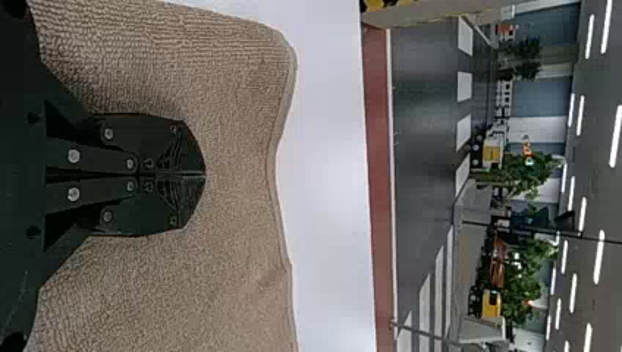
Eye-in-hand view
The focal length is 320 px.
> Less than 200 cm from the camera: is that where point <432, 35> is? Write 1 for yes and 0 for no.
0
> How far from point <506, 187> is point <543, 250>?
roughly 5683 mm
